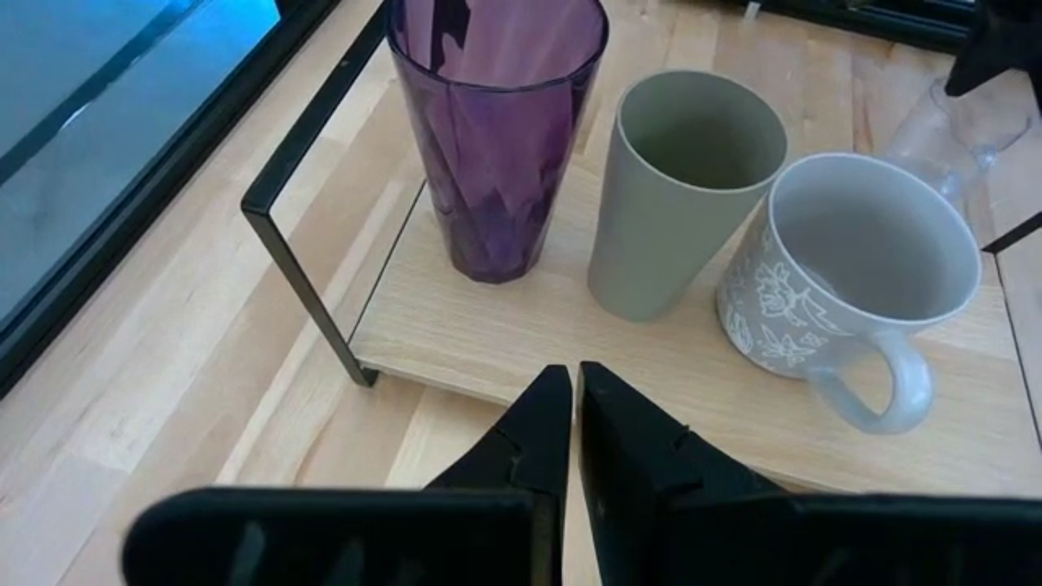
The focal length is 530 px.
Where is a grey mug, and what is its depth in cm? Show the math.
Location: (696, 152)
Edge pixels: (667, 312), (712, 73)
Span in pixels = sqrt((712 - 667)^2 + (312 - 73)^2) = 243 px
Physical span: about 13.0 cm
Distance = focal length * physical span / span in pixels = 530 * 13.0 / 243 = 28.4 cm
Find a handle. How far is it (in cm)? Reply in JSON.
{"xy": [902, 415], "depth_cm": 22.1}
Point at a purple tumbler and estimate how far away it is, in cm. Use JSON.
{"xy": [497, 57], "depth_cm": 26.1}
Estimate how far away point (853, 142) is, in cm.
48.2
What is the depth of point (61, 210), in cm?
133.9
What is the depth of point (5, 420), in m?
0.307
